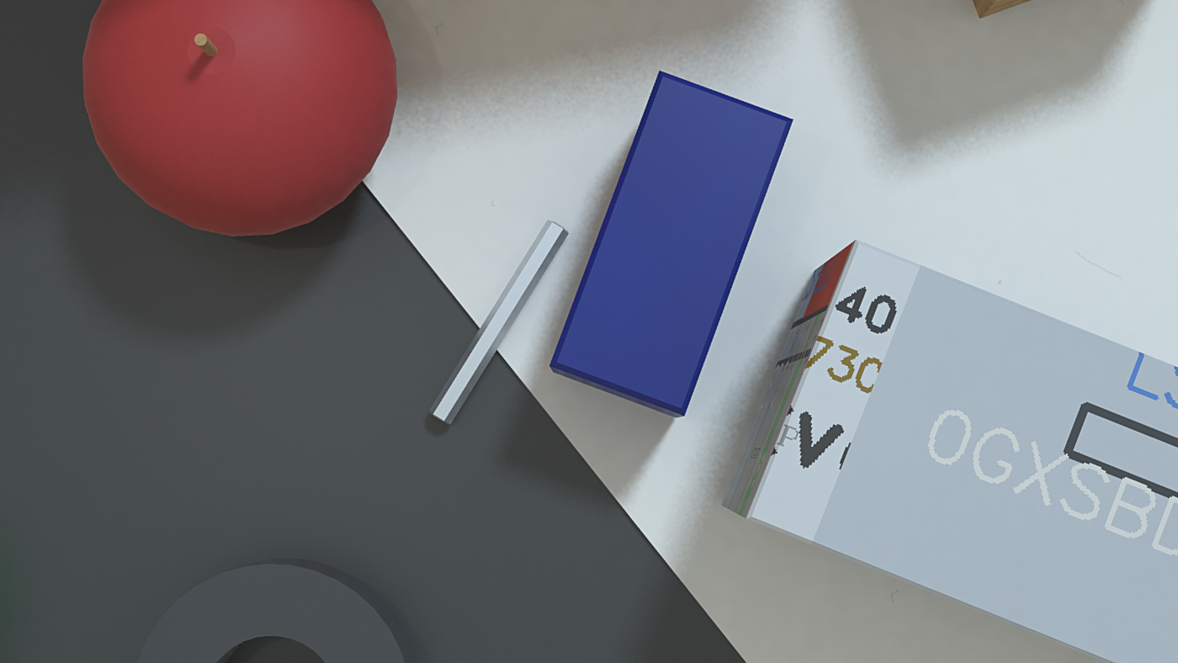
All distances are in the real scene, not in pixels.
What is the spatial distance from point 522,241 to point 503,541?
73mm

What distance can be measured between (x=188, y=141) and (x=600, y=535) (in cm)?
13.7

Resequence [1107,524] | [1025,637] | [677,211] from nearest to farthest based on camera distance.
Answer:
1. [1107,524]
2. [677,211]
3. [1025,637]

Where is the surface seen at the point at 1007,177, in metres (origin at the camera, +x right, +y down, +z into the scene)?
(0.103, -0.038, 0.429)

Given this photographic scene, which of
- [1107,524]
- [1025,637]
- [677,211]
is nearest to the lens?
[1107,524]

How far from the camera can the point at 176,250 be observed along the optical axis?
43.0cm

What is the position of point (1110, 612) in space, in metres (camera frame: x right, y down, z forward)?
(0.105, 0.057, 0.353)

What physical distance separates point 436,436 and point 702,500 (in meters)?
0.067

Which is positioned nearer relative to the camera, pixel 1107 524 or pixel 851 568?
pixel 1107 524

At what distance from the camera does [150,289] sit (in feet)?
1.408

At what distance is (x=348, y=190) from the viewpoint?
397 mm

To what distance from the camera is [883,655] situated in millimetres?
422

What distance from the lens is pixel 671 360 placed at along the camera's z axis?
15.16 inches

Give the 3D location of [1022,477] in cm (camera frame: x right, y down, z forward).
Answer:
(8.8, 3.0, 35.4)

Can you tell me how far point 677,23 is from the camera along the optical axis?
431 mm

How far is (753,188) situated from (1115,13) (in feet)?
0.372

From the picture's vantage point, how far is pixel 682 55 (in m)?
0.431

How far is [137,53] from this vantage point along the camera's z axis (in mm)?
369

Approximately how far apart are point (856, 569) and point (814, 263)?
7.5 centimetres

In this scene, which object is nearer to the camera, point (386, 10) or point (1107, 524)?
point (1107, 524)

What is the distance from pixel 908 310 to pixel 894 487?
36 mm

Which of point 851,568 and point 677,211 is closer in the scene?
point 677,211

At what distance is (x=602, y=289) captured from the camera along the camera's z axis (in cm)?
38.6
